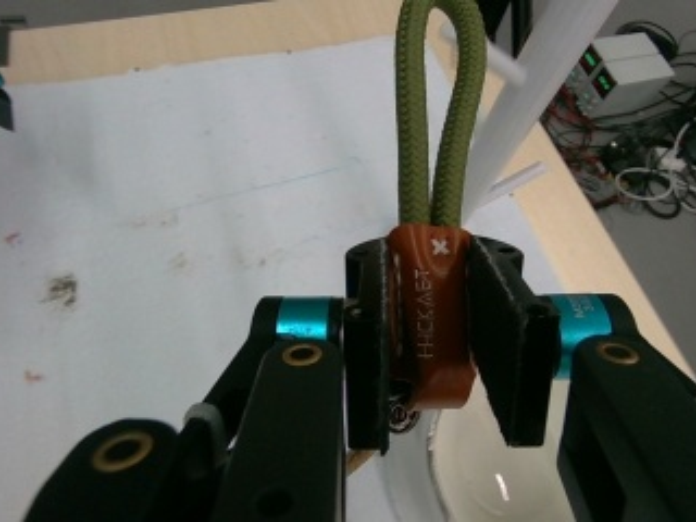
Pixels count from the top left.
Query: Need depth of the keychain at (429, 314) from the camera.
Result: 8.6 centimetres
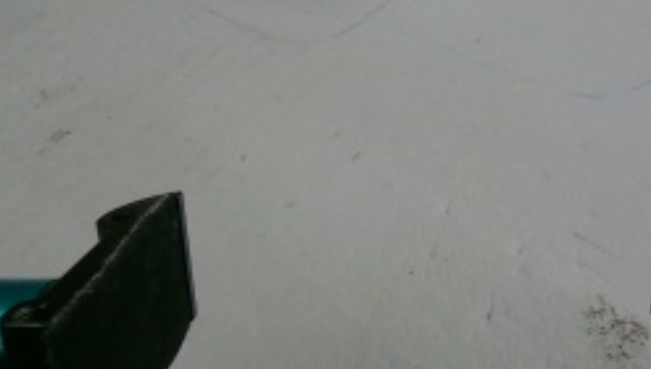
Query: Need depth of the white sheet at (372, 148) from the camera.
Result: 22.1 centimetres
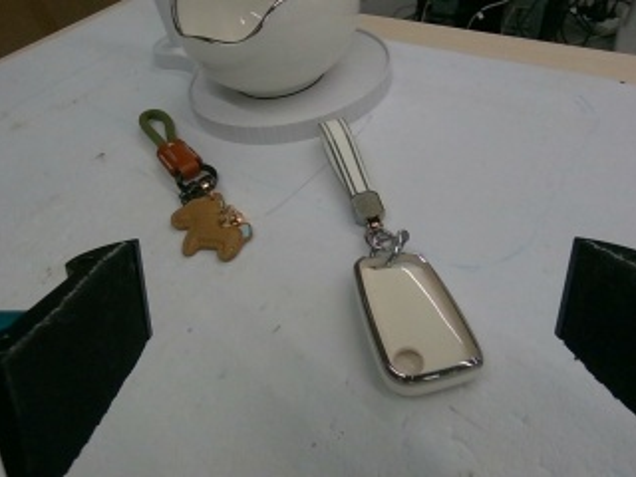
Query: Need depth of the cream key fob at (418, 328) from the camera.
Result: 18.0 centimetres
